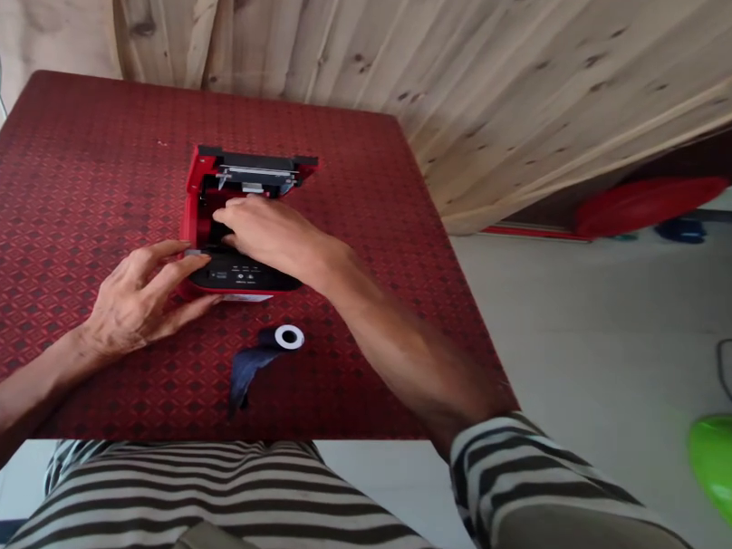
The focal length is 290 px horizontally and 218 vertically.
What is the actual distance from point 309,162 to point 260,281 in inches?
6.26

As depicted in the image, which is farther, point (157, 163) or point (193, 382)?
point (157, 163)

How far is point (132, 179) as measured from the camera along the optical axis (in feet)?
1.029

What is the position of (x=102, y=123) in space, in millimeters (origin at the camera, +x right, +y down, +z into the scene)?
(-364, -318, 312)

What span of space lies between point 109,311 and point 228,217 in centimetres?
15.5

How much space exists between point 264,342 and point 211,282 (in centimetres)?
14.5

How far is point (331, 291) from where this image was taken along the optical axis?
10.06 inches

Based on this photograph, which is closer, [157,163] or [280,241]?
[280,241]

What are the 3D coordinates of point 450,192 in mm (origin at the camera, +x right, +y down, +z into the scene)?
(274, -389, 1328)

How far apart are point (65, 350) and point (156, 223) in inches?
9.07

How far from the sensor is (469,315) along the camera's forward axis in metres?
0.555

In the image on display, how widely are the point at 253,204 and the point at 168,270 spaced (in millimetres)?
114

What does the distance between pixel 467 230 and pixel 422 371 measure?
5.003 ft

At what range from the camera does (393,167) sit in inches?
24.05

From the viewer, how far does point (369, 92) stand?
0.747m

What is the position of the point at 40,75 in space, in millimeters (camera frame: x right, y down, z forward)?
(-469, -437, 262)

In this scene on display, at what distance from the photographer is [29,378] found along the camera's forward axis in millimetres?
158

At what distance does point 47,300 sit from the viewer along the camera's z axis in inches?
8.28

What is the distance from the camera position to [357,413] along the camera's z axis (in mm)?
390

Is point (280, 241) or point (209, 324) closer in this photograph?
point (280, 241)

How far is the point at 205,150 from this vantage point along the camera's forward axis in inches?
8.80
